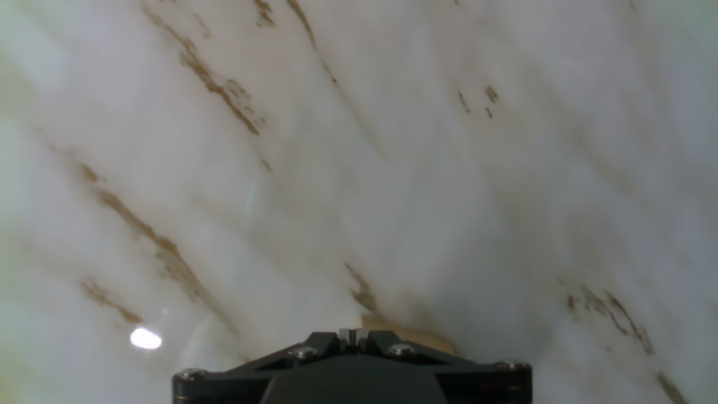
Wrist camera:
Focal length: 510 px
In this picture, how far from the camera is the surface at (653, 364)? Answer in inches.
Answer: 13.3 inches
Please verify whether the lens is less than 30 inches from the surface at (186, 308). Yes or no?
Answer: yes
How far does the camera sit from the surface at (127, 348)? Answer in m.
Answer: 0.304 meters
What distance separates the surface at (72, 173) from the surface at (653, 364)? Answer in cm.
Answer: 37.8 centimeters
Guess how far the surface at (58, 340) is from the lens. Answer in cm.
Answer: 29.9 centimeters
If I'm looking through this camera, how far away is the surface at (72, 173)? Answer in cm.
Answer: 28.1 centimeters
